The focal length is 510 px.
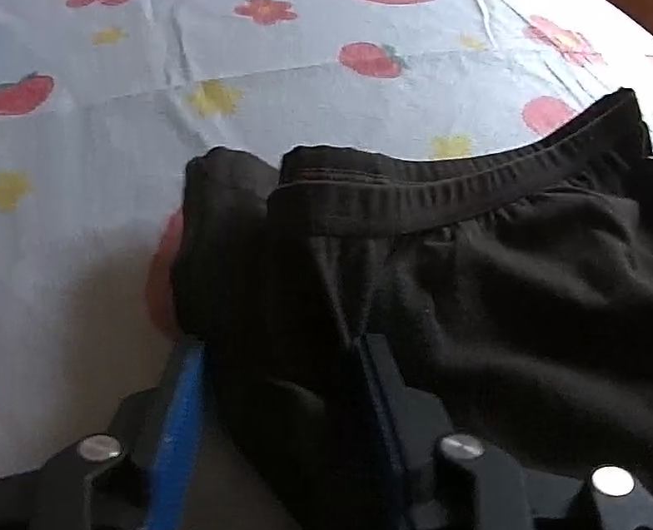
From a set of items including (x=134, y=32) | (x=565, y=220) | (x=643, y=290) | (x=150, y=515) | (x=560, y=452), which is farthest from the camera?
(x=134, y=32)

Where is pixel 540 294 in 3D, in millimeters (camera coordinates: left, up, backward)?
(-60, -9, -135)

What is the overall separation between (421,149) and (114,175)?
4.68 inches

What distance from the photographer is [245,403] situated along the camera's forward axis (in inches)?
4.60

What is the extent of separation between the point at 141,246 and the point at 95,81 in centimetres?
9.9

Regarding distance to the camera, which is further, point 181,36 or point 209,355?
point 181,36

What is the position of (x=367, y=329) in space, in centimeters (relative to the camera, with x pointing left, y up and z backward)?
(-1.0, -1.6, -12.7)

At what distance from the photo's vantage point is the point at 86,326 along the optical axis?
131 millimetres

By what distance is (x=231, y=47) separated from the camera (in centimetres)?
22.8

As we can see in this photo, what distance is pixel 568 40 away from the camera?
0.302 metres

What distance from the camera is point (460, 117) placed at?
219mm

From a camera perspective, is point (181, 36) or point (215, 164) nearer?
point (215, 164)

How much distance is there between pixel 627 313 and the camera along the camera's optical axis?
0.133 m

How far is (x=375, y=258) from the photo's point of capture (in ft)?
0.425

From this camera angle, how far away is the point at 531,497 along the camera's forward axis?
0.072m

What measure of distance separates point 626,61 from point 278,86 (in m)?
0.267

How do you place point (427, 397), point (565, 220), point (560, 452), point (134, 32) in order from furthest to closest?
point (134, 32) > point (565, 220) > point (560, 452) > point (427, 397)

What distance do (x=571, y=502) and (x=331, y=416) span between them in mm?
56

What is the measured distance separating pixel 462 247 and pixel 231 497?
9.1 centimetres

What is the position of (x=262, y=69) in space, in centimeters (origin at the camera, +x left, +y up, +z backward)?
(2.8, 8.8, -21.9)

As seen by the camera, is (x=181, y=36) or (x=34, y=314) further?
(x=181, y=36)

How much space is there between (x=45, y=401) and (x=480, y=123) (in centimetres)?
20.3

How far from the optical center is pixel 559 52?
0.936 ft
